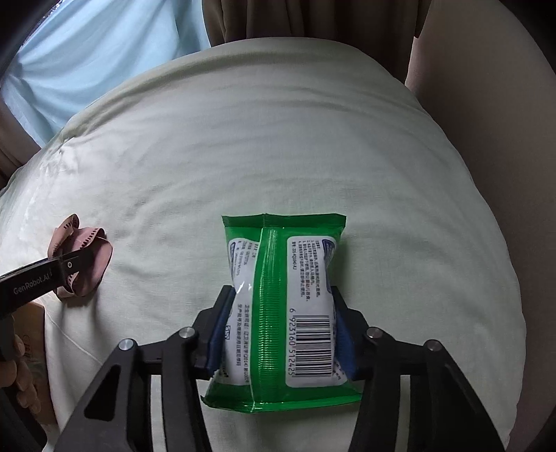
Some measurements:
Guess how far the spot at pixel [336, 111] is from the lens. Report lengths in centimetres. It's roughly 20.6 cm from the lens.
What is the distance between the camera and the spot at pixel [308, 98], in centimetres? The spot at pixel [308, 98] sits about 22.1 cm away.
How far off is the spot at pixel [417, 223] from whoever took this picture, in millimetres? About 138 mm from the camera.
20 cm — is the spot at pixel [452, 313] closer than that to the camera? yes
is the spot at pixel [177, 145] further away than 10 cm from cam yes
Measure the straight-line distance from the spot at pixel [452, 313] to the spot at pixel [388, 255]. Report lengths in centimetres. Straight line: 6.7 cm.
